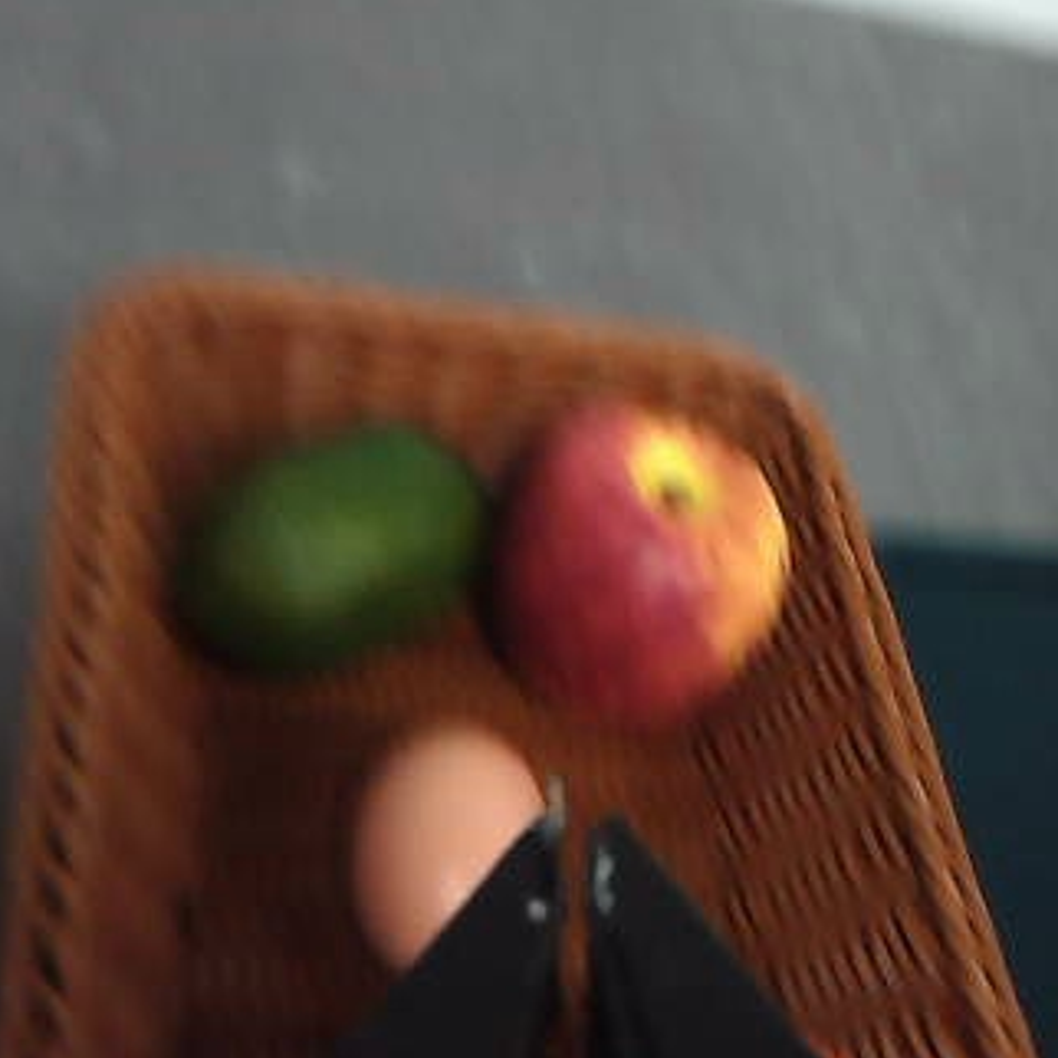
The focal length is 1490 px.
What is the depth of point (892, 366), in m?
0.540
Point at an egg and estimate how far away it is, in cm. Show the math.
Pixel: (435, 832)
Edge pixels: (358, 907), (500, 743)
Size in pixels = √((500 - 358)² + (907 - 743)²) = 217 px
Real size ≈ 4.8 cm
Distance from the camera = focal length · real size / size in pixels = 1490 · 4.8 / 217 = 33.0 cm
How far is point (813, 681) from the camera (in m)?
0.375
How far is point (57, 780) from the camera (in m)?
0.278
